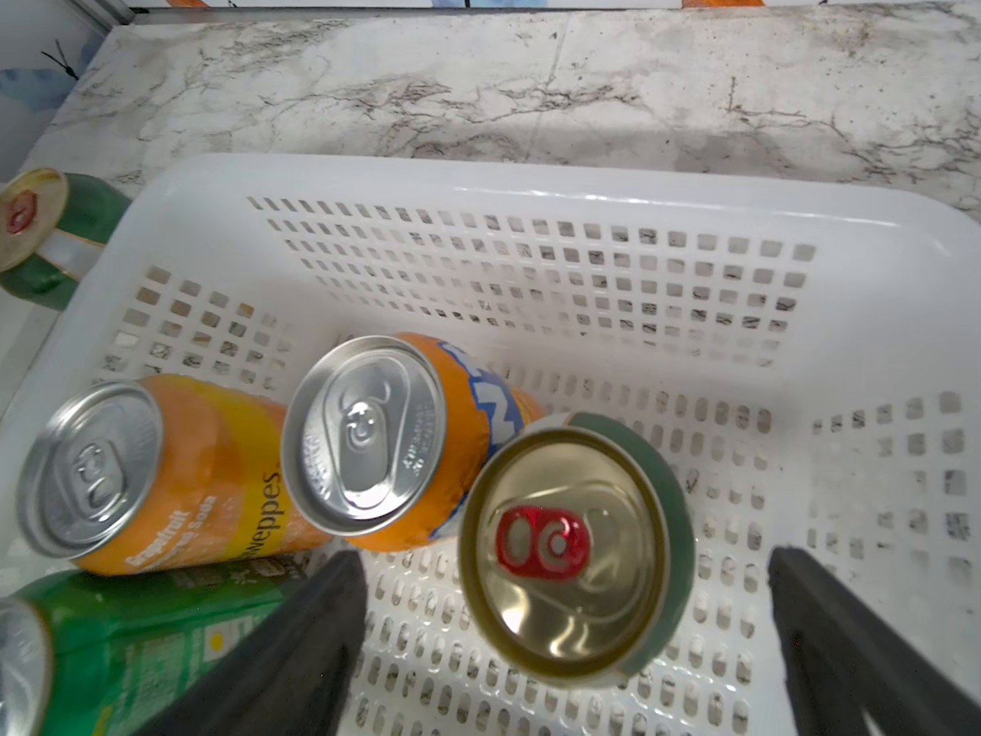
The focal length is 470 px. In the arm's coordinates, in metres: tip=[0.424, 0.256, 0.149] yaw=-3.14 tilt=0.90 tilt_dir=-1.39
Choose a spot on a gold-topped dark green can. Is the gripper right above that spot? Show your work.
Gold-topped dark green can: pixel (568, 623)
Going straight down, the gripper lands at: (575, 575)
Gap right in the image ≈ -0.003 m
Gap up in the image ≈ -0.009 m
Image right, in the arm's axes = (cos(yaw), sin(yaw)) = (cos(-3.14), sin(-3.14)) = (-1.000, -0.002)
Image up, in the arm's axes = (-sin(yaw), cos(yaw)) = (0.002, -1.000)
Move = gap right × image right + gap up × image up = -0.003 × (-1.000, -0.002) + (-0.009) × (0.002, -1.000) = (0.003, 0.009) m
New position = tip + move = (0.424, 0.256) + (0.003, 0.009) = (0.427, 0.265) m
Distance to move = √(0.003² + 0.009²) = 0.009 m
Lined up (within 0.02 m)? 0.009 < 0.02, so yes
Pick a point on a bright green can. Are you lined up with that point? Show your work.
Bright green can: pixel (101, 652)
Going straight down, the gripper lands at: (575, 575)
Gap right in the image ≈ -0.150 m
Gap up in the image ≈ -0.024 m
Image right, in the arm's axes = (cos(yaw), sin(yaw)) = (cos(-3.14), sin(-3.14)) = (-1.000, -0.002)
Image up, in the arm's axes = (-sin(yaw), cos(yaw)) = (0.002, -1.000)
Move = gap right × image right + gap up × image up = -0.150 × (-1.000, -0.002) + (-0.024) × (0.002, -1.000) = (0.150, 0.024) m
New position = tip + move = (0.424, 0.256) + (0.150, 0.024) = (0.574, 0.280) m
Distance to move = √(0.150² + 0.024²) = 0.152 m
Lined up (within 0.02 m)? 0.152 ≥ 0.02, so no
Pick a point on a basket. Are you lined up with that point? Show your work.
Basket: pixel (534, 189)
Going straight down, the gripper lands at: (575, 575)
Gap right in the image ≈ -0.017 m
Gap up in the image ≈ 0.117 m
Image right, in the arm's axes = (cos(yaw), sin(yaw)) = (cos(-3.14), sin(-3.14)) = (-1.000, -0.002)
Image up, in the arm's axes = (-sin(yaw), cos(yaw)) = (0.002, -1.000)
Move = gap right × image right + gap up × image up = -0.017 × (-1.000, -0.002) + 0.117 × (0.002, -1.000) = (0.017, -0.117) m
New position = tip + move = (0.424, 0.256) + (0.017, -0.117) = (0.441, 0.139) m
Distance to move = √(0.017² + (-0.117)²) = 0.118 m
Lined up (within 0.02 m)? 0.118 ≥ 0.02, so no
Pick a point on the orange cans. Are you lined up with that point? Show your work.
Orange cans: pixel (361, 435)
Going straight down, the gripper lands at: (575, 575)
Gap right in the image ≈ -0.063 m
Gap up in the image ≈ 0.032 m
Image right, in the arm's axes = (cos(yaw), sin(yaw)) = (cos(-3.14), sin(-3.14)) = (-1.000, -0.002)
Image up, in the arm's axes = (-sin(yaw), cos(yaw)) = (0.002, -1.000)
Move = gap right × image right + gap up × image up = -0.063 × (-1.000, -0.002) + 0.032 × (0.002, -1.000) = (0.063, -0.032) m
New position = tip + move = (0.424, 0.256) + (0.063, -0.032) = (0.487, 0.224) m
Distance to move = √(0.063² + (-0.032)²) = 0.071 m
Lined up (within 0.02 m)? 0.071 ≥ 0.02, so no
